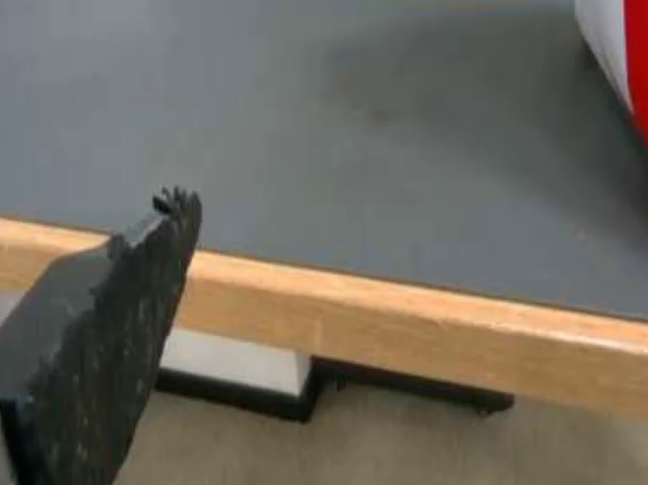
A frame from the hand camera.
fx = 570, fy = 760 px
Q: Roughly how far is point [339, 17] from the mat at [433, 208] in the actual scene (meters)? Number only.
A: 0.262
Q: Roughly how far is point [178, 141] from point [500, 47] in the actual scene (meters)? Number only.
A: 0.236
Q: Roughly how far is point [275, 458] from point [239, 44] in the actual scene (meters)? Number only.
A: 0.866
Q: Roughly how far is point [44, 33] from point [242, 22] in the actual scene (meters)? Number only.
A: 0.169
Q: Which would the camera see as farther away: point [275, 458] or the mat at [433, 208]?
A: point [275, 458]
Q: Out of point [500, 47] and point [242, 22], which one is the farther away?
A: point [242, 22]
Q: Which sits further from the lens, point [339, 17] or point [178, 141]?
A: point [339, 17]
